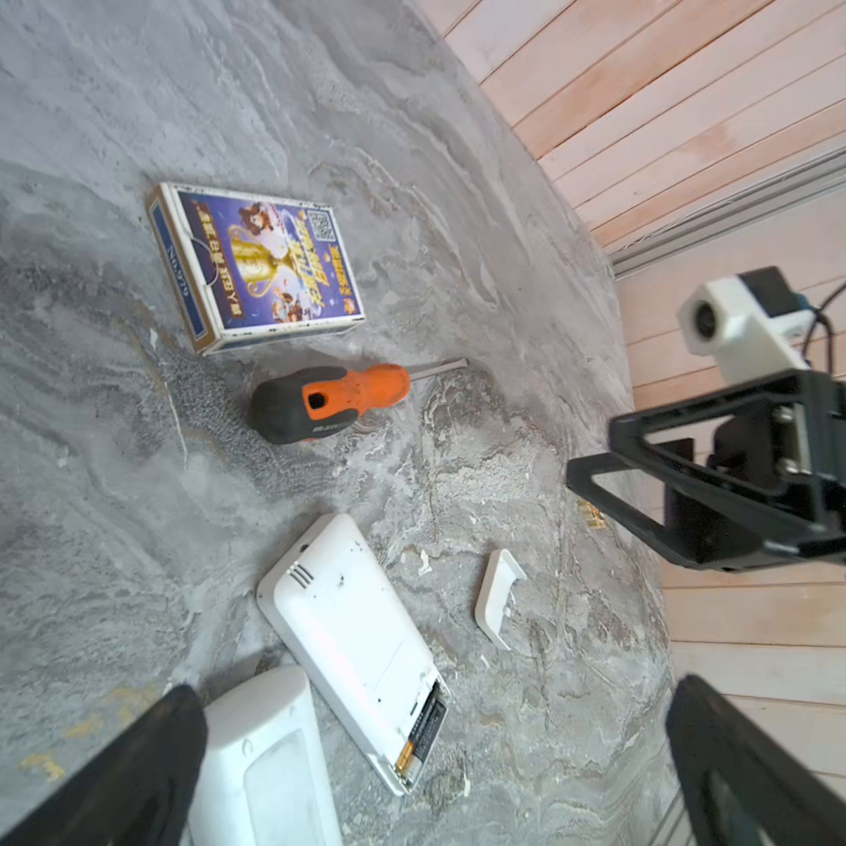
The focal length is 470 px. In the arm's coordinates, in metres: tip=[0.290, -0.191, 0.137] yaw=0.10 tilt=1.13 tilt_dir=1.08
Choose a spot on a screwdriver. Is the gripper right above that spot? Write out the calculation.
Screwdriver: pixel (305, 403)
Spot straight below the gripper: (162, 684)
Offset right in the image ~ 0.024 m
Offset up in the image ~ 0.099 m
Image right, in the arm's axes = (cos(yaw), sin(yaw)) = (cos(0.10), sin(0.10)) = (0.995, 0.100)
Image up, in the arm's axes = (-sin(yaw), cos(yaw)) = (-0.100, 0.995)
Move = offset right * image right + offset up * image up = 0.024 * (0.995, 0.100) + 0.099 * (-0.100, 0.995) = (0.014, 0.101) m
Goal = tip + move = (0.290, -0.191) + (0.014, 0.101) = (0.304, -0.090) m
Length of the move = sqrt(0.014**2 + 0.101**2) = 0.102 m
Lined up (within 0.02 m)? 0.102 >= 0.02, so no
